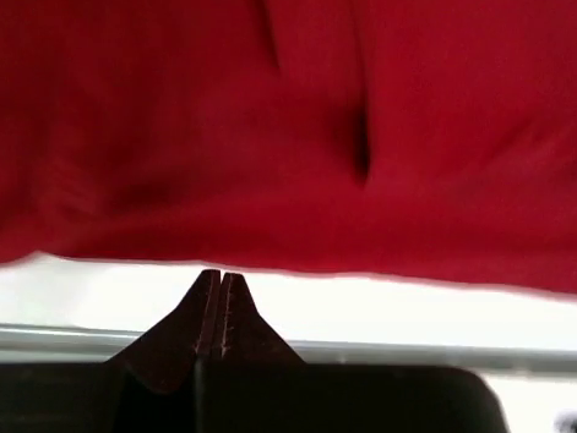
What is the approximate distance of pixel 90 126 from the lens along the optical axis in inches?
6.17

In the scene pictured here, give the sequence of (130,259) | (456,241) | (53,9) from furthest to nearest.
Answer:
(456,241), (130,259), (53,9)

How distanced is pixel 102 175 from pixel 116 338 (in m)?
0.13

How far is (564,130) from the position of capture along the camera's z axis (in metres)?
0.20

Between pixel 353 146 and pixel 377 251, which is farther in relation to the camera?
pixel 377 251

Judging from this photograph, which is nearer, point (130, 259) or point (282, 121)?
point (282, 121)

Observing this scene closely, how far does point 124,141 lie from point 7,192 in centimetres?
5.1

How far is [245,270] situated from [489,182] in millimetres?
117

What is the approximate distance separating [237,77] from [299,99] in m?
0.03

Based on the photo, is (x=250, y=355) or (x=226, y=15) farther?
(x=226, y=15)

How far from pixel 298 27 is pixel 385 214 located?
0.10 metres

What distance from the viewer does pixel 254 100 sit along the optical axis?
0.16 m

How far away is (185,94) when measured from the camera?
15.6 centimetres

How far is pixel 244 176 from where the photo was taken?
0.613 ft

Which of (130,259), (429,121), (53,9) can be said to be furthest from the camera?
(130,259)

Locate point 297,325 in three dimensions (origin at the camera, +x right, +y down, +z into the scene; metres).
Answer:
(0.005, 0.065, 0.287)

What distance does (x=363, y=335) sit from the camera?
30.6cm

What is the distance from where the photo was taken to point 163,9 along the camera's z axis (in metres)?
0.14

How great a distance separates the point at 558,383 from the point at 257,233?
320 millimetres

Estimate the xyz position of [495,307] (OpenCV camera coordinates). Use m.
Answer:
(0.127, 0.056, 0.307)

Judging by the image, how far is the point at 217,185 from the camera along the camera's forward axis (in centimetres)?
18.6

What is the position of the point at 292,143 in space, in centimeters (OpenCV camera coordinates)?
(0.1, -2.7, 18.2)

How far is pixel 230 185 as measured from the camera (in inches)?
7.37
